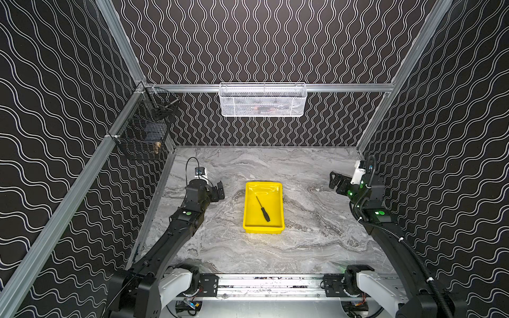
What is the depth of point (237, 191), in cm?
103.3
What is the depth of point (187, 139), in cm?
123.1
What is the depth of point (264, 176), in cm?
109.5
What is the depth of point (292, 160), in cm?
117.0
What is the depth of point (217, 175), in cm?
109.6
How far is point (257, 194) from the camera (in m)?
1.035
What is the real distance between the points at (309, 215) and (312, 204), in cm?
6.2
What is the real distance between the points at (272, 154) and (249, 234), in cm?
50.4
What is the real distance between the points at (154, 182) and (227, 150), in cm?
44.6
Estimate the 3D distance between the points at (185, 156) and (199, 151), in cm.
8.5
